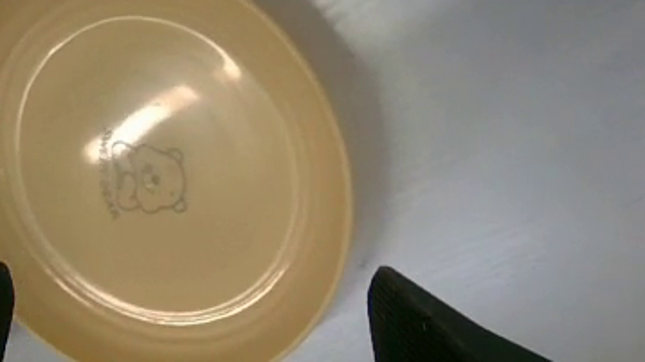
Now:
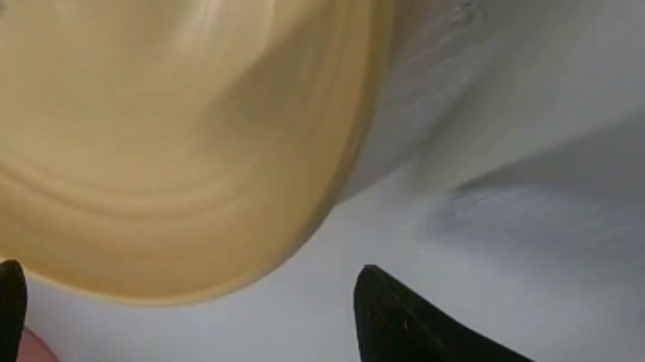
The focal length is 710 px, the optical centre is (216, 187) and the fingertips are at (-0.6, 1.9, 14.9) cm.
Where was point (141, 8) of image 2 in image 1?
[208, 233]
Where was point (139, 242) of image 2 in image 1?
[170, 355]
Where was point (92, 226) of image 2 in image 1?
[137, 344]
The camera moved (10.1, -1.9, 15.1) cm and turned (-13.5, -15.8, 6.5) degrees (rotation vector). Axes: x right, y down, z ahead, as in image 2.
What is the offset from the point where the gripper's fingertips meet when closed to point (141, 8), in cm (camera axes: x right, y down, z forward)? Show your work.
Match in image 1: (208, 233)
Lens distortion: small
With the camera's turn undone = (208, 233) rotated by (13.5, 15.8, -6.5) degrees = (406, 51)
Shift in x = 406 - 141 = 265 px
Pixels from centre = 406 - 216 = 190 px
Depth = (focal length * move right - pixels from centre * move ahead) / shift = (710 * 10.1 - 190 * 15.1) / 265 = (7171 - 2869) / 265 = 4302 / 265 = 16.2 cm
Right of the camera = (x - centre x) * depth / focal length = (141 - 216) * 16.2 / 710 = -1.7 cm
Down from the camera = (y - centre y) * depth / focal length = (8 - 187) * 16.2 / 710 = -4.1 cm
From the fingertips = (right, down, depth) - fingertips = (-1.7, -4.1, 16.2) - (-0.6, 1.9, 14.9) = (-1.1, -6.0, 1.3) cm
Between the fingers? no
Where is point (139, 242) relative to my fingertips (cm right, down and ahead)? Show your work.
Match in image 1: (170, 355)
Lens distortion: small
With the camera's turn undone = (170, 355) rotated by (13.5, 15.8, -6.5) degrees = (377, 179)
Shift in x = 377 - 139 = 238 px
Pixels from centre = 377 - 216 = 161 px
Depth = (focal length * move right - pixels from centre * move ahead) / shift = (710 * 10.1 - 161 * 15.1) / 238 = (7171 - 2431.1) / 238 = 4739.9 / 238 = 19.9 cm
Right of the camera = (x - centre x) * depth / focal length = (139 - 216) * 19.9 / 710 = -2.2 cm
Down from the camera = (y - centre y) * depth / focal length = (242 - 187) * 19.9 / 710 = 1.5 cm
From the fingertips = (right, down, depth) - fingertips = (-2.2, 1.5, 19.9) - (-0.6, 1.9, 14.9) = (-1.6, -0.4, 5.0) cm
Between the fingers? no
